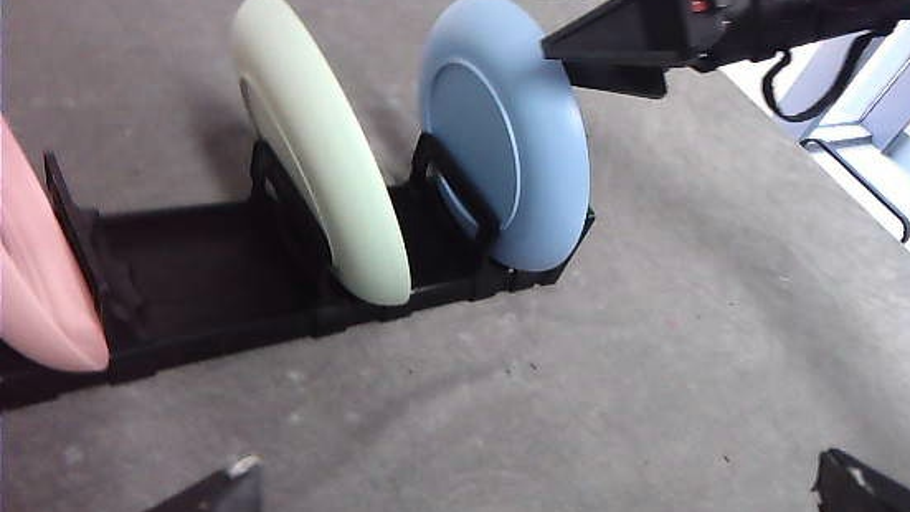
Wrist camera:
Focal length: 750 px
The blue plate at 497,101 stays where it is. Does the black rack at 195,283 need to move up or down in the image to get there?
up
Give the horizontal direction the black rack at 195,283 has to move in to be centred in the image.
right
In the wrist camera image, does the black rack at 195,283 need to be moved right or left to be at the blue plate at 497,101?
right
